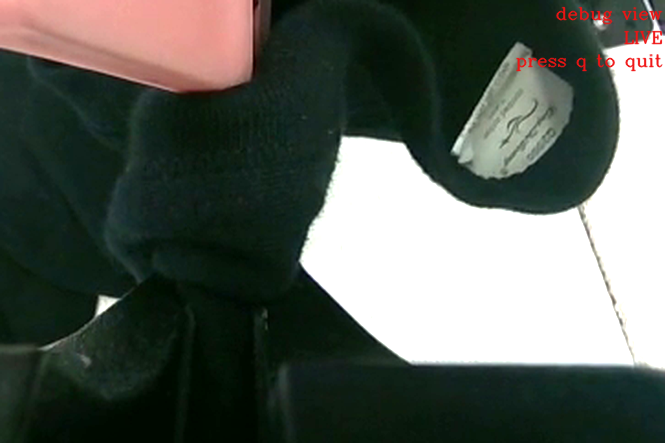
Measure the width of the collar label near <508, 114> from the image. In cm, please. 1.6 cm
